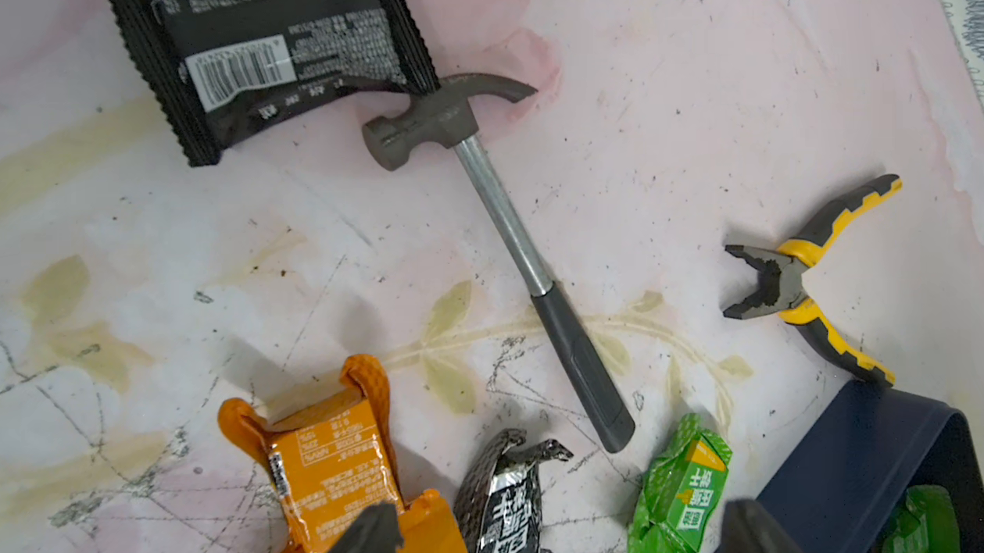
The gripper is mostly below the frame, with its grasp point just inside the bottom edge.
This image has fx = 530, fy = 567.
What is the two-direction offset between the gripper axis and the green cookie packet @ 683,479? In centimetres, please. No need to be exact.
In the end effector's frame, pointing the fingers straight at the green cookie packet @ 683,479 calls for a shift of 6 centimeters right and 12 centimeters down.
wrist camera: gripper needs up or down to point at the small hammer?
In the gripper's camera frame, the direction toward the small hammer is up.
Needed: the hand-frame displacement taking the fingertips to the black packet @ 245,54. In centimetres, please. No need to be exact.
To land the fingertips on the black packet @ 245,54, translate the gripper 9 centimeters left, 6 centimeters up and 9 centimeters forward.
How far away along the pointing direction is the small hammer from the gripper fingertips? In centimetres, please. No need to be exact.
To be level with the small hammer, the gripper must still advance 12 centimeters.
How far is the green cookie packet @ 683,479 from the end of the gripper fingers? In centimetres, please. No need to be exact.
The distance separating the green cookie packet @ 683,479 from the fingertips is 17 centimeters.
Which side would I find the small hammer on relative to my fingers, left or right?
To center on the small hammer, the arm must translate left.
